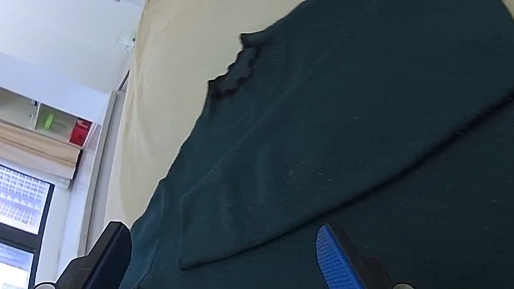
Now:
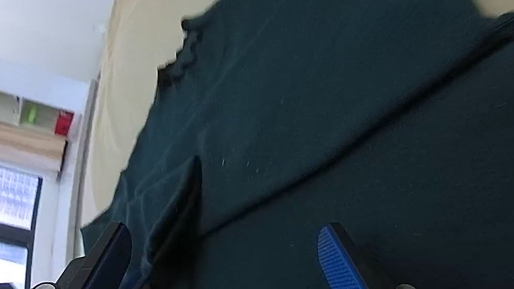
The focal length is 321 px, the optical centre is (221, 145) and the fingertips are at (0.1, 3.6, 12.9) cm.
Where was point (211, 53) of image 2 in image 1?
[270, 71]
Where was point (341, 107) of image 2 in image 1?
[413, 124]
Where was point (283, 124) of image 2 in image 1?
[357, 138]
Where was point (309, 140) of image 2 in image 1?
[384, 152]
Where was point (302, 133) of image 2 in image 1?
[377, 146]
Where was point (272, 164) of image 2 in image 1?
[348, 173]
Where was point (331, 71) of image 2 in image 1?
[403, 93]
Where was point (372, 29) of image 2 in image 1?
[440, 57]
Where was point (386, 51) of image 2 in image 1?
[453, 77]
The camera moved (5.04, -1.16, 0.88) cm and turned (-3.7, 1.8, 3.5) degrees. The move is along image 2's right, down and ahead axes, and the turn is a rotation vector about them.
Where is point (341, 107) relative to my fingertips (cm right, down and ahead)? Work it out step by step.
In image 1: (413, 124)
Lens distortion: too large to triangulate
Depth ~ 16.6 cm
Right of the camera ~ 6.5 cm
Down from the camera ~ -2.1 cm
Offset = (right, down, depth) - fingertips = (6.5, -2.1, 16.6) - (0.1, 3.6, 12.9) = (6.4, -5.7, 3.7) cm
Is that point where the fingertips would close? no
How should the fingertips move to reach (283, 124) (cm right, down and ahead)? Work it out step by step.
In image 1: (357, 138)
Lens distortion: too large to triangulate
Depth ~ 20.3 cm
Right of the camera = (x - centre x) * depth / focal length = (283 - 221) * 20.3 / 321 = 3.9 cm
Down from the camera = (y - centre y) * depth / focal length = (124 - 145) * 20.3 / 321 = -1.3 cm
Offset = (right, down, depth) - fingertips = (3.9, -1.3, 20.3) - (0.1, 3.6, 12.9) = (3.8, -4.9, 7.4) cm
Is that point where the fingertips would close? no
